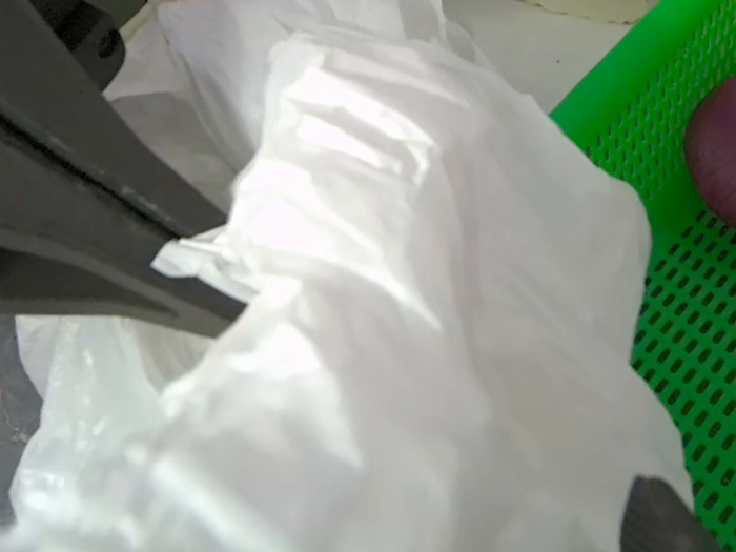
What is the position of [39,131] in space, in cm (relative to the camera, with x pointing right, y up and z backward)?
(-5.6, 2.4, -12.3)

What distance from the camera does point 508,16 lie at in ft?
1.484

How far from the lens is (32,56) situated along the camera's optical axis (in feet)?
0.405

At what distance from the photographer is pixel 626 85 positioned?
0.298 meters

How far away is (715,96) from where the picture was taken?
32.2 cm

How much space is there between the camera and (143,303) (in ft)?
0.435

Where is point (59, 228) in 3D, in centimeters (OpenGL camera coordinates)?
(-5.0, 0.8, -12.2)

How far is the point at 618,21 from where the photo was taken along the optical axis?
0.422 metres

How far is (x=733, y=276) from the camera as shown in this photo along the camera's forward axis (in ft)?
1.113

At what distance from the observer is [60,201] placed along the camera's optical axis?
4.80 inches

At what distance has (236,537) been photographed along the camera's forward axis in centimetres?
8.0

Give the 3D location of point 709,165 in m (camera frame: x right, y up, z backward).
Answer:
(0.161, 0.049, -0.320)
